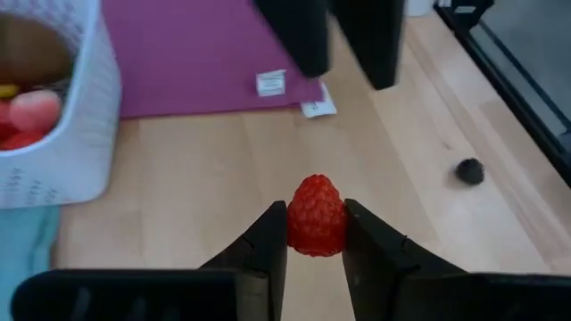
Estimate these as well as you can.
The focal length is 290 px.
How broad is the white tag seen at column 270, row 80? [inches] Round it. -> About 1 inch, judging by the image.
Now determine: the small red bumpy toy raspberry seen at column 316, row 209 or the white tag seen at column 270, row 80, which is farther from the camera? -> The white tag sits farther back.
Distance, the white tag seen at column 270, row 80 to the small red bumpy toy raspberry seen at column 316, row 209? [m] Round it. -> They're about 0.22 meters apart.
